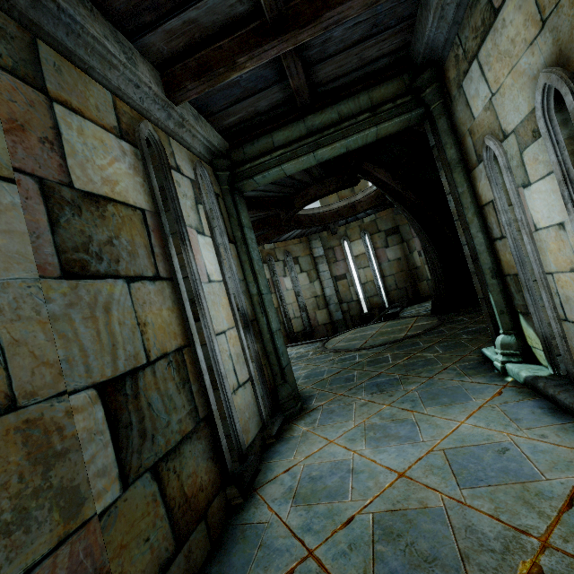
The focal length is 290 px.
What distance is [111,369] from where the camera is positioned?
1.80 meters

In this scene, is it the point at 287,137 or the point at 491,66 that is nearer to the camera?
the point at 491,66

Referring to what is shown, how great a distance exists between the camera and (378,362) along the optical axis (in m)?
5.50

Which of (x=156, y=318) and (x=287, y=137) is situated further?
(x=287, y=137)

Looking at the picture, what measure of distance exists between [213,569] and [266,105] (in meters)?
5.03

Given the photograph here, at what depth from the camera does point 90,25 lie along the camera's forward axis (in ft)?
7.38

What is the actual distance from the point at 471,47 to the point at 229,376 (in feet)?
13.5

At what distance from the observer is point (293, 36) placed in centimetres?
281

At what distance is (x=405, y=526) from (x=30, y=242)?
2833mm

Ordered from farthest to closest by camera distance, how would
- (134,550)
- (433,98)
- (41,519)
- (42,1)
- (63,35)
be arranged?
(433,98) > (63,35) > (42,1) > (134,550) > (41,519)

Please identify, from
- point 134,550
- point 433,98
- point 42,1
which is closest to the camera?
point 134,550

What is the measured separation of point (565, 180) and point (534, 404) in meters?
2.07

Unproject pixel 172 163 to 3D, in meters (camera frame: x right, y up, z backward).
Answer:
(-1.28, 1.38, -3.21)

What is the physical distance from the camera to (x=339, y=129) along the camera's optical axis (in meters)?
4.05

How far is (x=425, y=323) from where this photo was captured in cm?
779

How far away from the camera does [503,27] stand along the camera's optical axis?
2.32 metres

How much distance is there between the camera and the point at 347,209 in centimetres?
1007

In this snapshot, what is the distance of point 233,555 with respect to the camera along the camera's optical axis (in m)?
2.03

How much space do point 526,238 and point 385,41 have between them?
9.59ft

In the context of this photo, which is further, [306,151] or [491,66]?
[306,151]

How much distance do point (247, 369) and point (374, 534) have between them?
80.4 inches

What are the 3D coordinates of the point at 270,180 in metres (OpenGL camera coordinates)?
(-0.27, 1.76, -4.75)

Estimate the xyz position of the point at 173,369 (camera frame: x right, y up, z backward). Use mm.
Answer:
(-915, -662, -2314)
